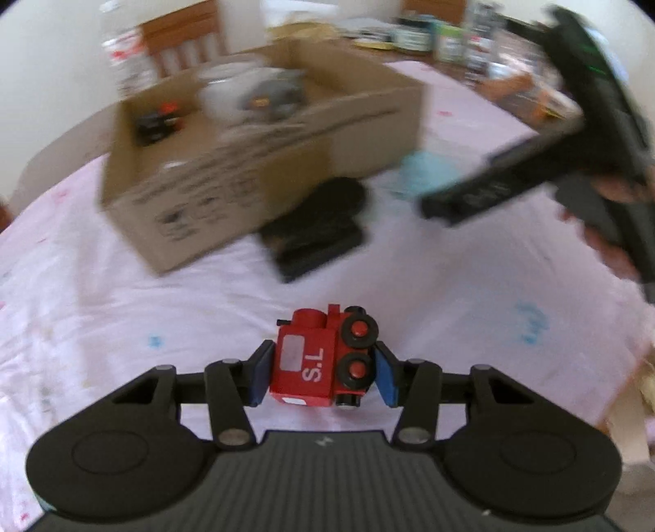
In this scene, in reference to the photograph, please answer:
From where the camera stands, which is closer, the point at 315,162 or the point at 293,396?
the point at 293,396

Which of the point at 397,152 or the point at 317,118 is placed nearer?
the point at 317,118

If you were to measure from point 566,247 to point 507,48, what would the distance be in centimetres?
30.0

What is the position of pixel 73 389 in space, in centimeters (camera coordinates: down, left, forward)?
(8.1, 17.9, 15.1)

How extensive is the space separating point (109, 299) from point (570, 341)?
340mm

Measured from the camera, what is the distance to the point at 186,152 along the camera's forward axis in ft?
0.879

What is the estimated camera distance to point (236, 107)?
266mm

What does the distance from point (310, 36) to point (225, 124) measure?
30.8 centimetres

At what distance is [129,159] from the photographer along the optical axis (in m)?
0.233

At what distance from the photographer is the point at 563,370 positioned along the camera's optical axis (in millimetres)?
149

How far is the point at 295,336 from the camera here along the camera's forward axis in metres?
0.139

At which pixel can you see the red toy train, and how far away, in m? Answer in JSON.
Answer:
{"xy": [324, 360], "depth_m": 0.132}

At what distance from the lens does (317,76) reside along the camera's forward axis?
33.1 cm

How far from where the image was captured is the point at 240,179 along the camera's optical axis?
17.8cm

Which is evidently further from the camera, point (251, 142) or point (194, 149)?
point (194, 149)

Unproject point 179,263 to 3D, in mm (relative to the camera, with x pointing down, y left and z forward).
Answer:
(-9, 103, 200)

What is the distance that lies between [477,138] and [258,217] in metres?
0.256

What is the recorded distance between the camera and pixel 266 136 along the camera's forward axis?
0.166 metres
